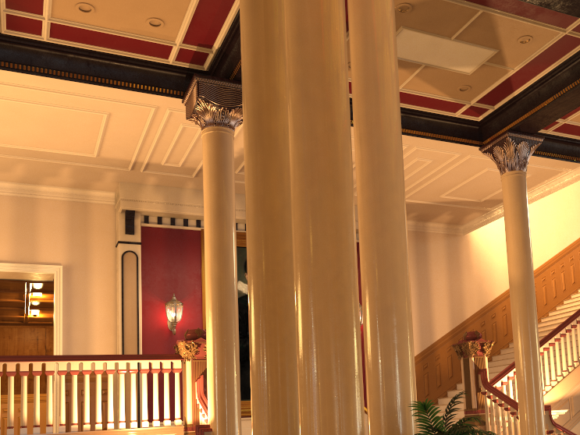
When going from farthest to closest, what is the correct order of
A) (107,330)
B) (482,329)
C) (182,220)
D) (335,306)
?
(482,329) → (182,220) → (107,330) → (335,306)

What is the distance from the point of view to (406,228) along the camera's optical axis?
4840 mm

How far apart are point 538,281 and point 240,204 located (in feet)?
24.8

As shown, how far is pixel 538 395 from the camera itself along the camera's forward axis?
8595 millimetres

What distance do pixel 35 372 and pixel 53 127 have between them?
12.4 ft

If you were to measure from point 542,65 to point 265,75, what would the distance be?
5.02 metres

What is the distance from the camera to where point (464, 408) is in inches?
388

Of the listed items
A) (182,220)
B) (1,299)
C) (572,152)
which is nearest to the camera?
(572,152)

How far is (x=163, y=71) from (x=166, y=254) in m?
4.74

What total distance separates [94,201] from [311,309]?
9.78 metres

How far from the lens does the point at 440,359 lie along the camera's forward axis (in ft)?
46.4

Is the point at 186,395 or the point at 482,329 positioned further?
the point at 482,329

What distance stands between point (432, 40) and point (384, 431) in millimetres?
5049

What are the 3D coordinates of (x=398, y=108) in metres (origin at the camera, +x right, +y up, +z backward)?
(0.78, 0.78, -5.09)

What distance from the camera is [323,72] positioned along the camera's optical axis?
389 cm

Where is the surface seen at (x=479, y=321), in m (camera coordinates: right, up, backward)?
(4.26, -2.28, -14.77)

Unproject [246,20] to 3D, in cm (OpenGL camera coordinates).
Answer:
(-29, 128, -492)

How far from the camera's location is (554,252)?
16144mm

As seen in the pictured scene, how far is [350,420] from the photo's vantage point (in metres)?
3.34

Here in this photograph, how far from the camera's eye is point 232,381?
23.8ft

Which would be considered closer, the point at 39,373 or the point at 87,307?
the point at 39,373

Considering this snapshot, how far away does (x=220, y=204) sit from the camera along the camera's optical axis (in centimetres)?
782

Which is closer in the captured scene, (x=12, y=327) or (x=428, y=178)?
(x=428, y=178)
